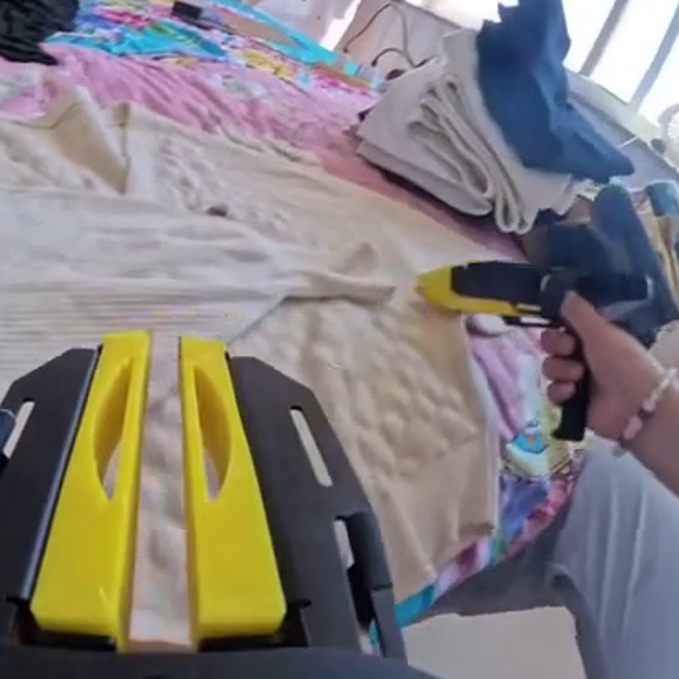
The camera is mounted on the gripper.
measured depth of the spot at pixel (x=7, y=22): 0.63 m
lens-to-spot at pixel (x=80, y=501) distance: 0.07 m
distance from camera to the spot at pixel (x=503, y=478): 0.47 m
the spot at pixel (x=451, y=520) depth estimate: 0.38 m
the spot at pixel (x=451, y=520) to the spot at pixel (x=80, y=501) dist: 0.36 m
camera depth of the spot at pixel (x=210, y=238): 0.42 m
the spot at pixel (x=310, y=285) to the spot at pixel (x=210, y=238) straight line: 0.10 m
